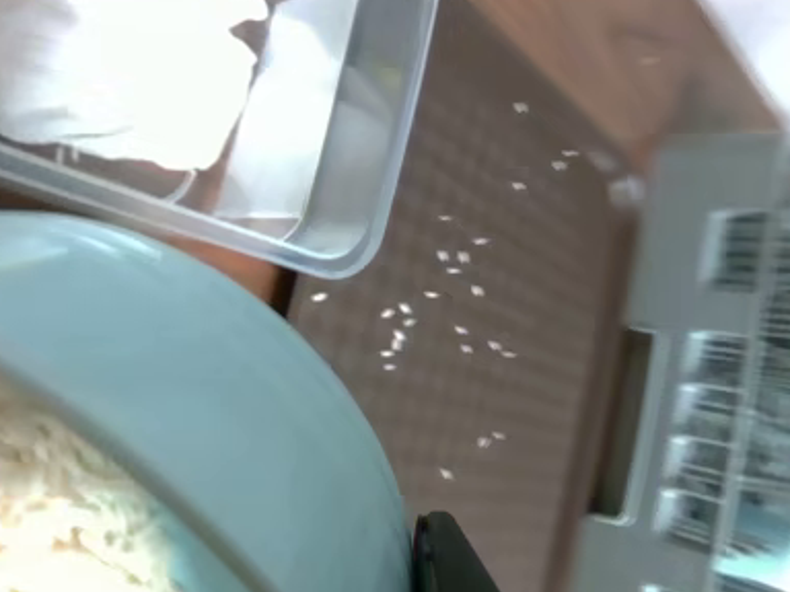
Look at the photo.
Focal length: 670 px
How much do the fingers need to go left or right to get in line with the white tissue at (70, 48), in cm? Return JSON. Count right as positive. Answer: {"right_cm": -9.8}
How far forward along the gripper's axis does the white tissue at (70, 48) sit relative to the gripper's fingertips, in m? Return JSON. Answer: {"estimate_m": 0.140}
